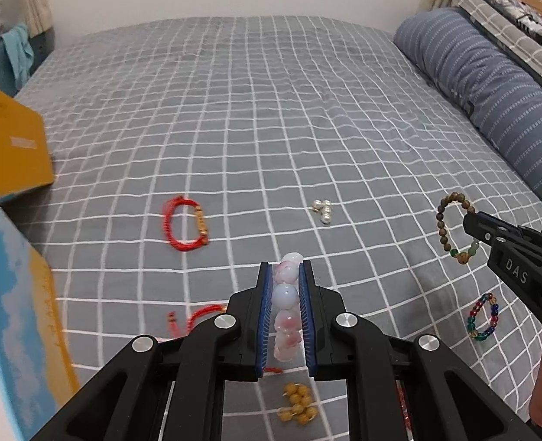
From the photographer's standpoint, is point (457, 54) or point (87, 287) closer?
point (87, 287)

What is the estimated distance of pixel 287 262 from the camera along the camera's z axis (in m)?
0.127

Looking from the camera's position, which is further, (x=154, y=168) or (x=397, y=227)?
(x=154, y=168)

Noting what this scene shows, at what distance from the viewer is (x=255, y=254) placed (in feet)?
0.919

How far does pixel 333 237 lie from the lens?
11.77 inches

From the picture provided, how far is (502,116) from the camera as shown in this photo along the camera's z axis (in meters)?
0.424

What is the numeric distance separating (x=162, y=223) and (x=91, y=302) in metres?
0.125

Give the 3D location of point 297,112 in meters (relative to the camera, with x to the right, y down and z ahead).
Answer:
(0.050, -0.208, 0.485)

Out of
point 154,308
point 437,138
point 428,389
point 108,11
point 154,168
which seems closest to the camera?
point 428,389

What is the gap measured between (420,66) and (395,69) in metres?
0.128

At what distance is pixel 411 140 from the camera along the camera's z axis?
1.515 ft

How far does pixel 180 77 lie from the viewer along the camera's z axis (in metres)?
0.563

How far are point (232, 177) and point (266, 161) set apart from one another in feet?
0.194

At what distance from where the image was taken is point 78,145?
1.279 feet

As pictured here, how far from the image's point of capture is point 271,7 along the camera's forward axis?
803 millimetres

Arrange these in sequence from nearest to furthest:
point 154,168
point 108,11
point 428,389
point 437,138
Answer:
point 428,389
point 154,168
point 437,138
point 108,11

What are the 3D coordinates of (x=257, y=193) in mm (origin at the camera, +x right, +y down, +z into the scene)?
(-17, -35, 338)

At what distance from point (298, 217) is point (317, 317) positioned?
240 mm

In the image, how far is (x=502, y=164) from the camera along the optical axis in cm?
44.3

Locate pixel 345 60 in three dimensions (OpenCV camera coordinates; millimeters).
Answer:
(234, -509, 716)

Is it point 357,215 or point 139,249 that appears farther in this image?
point 357,215

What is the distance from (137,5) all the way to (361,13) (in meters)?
0.929

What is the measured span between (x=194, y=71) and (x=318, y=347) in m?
0.699
